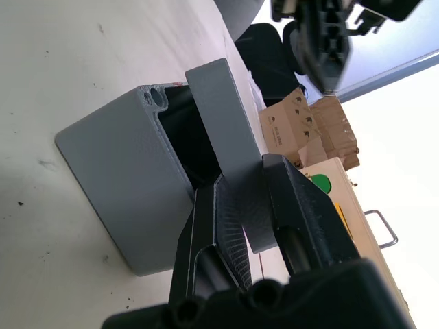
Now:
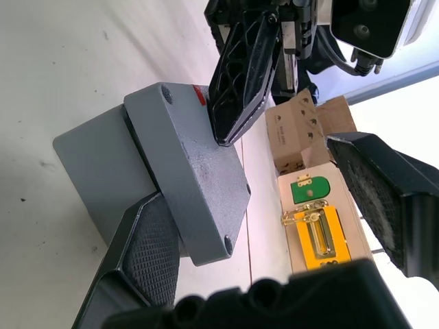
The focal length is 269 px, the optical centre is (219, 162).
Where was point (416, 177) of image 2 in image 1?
on the gripper
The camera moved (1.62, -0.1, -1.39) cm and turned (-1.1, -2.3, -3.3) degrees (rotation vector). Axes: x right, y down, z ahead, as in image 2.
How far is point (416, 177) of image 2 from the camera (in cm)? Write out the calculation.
In image 1: it moves with the camera, so can't triangulate
Depth by eye ≈ 6.2 cm
